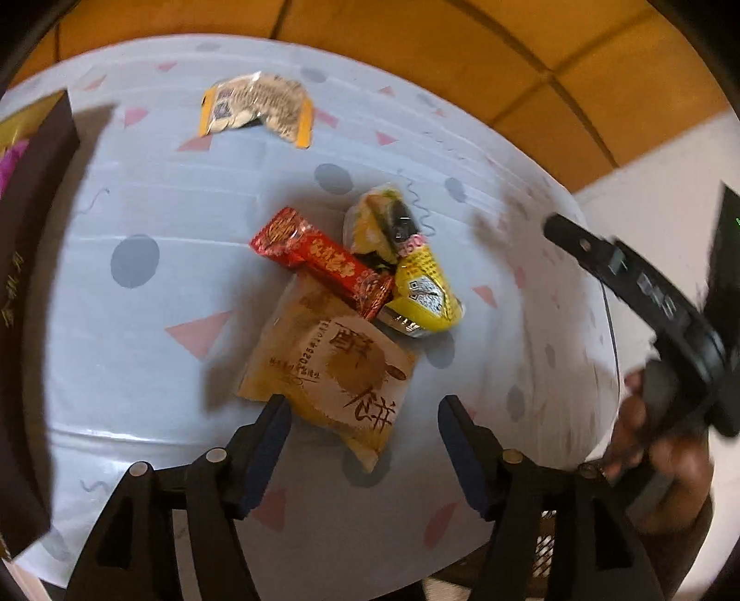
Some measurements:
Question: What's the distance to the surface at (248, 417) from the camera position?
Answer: 12.3 cm

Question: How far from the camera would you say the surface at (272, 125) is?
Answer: 15.5 cm

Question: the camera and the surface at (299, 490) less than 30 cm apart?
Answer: Yes

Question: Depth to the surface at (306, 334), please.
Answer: 13.3 cm

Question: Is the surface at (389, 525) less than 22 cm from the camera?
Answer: Yes

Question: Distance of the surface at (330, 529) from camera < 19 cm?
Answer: Yes

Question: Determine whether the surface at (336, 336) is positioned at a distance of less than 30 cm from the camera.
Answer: Yes

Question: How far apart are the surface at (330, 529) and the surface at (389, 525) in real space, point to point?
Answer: 3.8 cm

